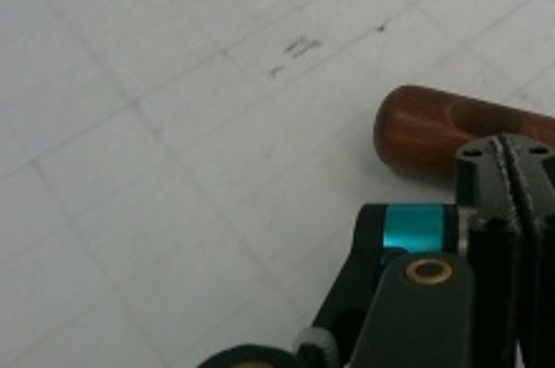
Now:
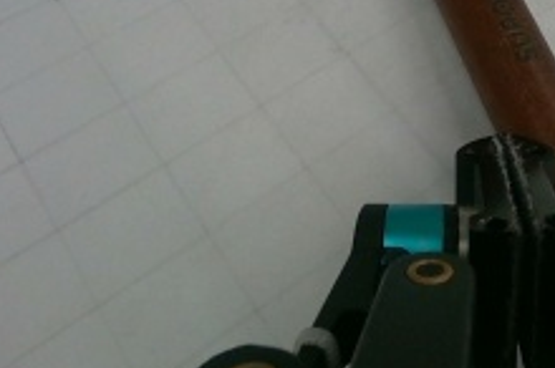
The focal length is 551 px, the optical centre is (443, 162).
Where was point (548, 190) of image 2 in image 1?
on the gripper
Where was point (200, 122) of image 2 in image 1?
out of view
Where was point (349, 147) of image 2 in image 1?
out of view
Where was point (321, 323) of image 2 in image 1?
on the gripper
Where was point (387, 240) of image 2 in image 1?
on the gripper
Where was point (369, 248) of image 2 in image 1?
on the gripper
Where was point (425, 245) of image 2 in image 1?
on the gripper
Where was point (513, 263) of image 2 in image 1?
on the gripper
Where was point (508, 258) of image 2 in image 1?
on the gripper
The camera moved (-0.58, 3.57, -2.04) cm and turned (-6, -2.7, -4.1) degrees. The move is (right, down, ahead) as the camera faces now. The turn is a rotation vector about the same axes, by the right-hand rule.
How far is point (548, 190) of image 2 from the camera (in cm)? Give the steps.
Match in image 1: it moves with the camera, so can't triangulate
Depth by eye ≈ 8.2 cm
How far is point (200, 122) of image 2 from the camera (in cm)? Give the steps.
Match in image 1: out of view, so can't triangulate
Depth by eye ≈ 12.3 cm
